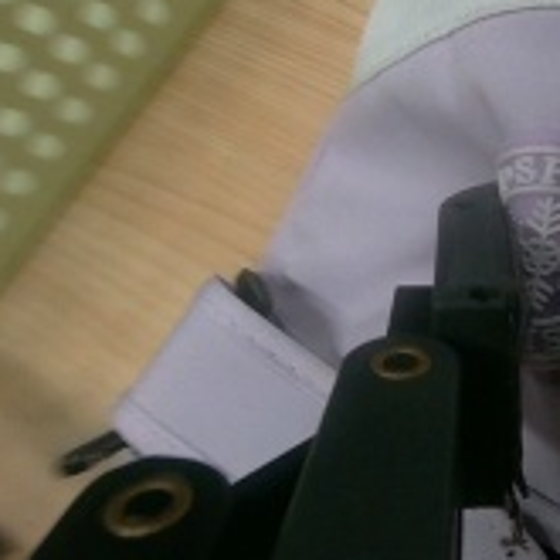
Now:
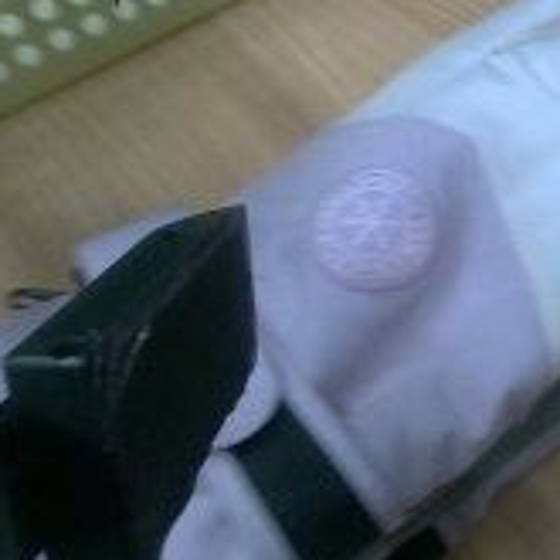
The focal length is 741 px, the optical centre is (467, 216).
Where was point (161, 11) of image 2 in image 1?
[164, 29]
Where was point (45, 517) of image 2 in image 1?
on the gripper
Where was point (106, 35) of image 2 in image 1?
[118, 82]
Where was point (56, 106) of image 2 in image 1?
[102, 189]
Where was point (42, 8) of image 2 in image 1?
[38, 84]
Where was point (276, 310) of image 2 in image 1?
out of view
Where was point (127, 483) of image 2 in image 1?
on the gripper
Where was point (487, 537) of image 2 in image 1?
out of view
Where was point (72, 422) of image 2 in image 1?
on the gripper
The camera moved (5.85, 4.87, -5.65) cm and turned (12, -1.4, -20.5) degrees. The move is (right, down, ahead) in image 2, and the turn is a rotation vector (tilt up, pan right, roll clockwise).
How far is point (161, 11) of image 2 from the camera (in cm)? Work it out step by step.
In image 1: (164, 29)
Lens distortion: small
Corrected for the turn = (164, 29) rotated by (-12, 1.4, 20.5) degrees = (250, 100)
Parallax in x = 250 - 161 = 89 px
Pixels from centre = 250 - 467 = -217 px
Depth = (focal length · move right - pixels from centre · move ahead) / parallax = (741 · 5.85 - (-217) · (-5.65)) / 89 = (4334.85 - 1226.05) / 89 = 3108.8 / 89 = 34.9 cm
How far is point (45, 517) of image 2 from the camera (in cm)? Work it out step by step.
In image 1: it moves with the camera, so can't triangulate
Estimated depth ≈ 6.5 cm
